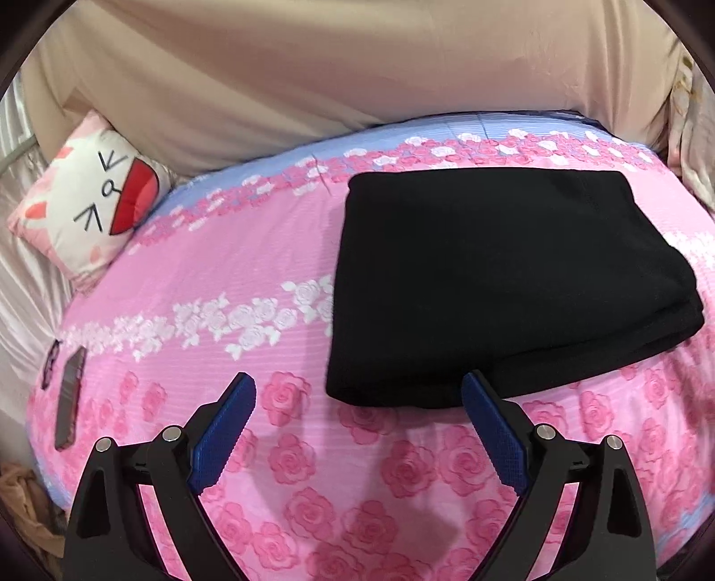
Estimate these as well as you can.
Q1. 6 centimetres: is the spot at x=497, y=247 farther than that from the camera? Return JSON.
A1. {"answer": true}

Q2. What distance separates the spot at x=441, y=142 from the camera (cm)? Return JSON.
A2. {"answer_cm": 37.4}

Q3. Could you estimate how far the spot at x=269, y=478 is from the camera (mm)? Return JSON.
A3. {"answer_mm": 130}

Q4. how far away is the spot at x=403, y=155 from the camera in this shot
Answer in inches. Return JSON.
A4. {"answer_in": 14.4}

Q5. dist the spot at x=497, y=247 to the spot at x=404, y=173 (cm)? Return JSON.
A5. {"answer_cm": 11.8}

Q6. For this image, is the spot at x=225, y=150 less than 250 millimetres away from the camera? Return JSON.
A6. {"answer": false}

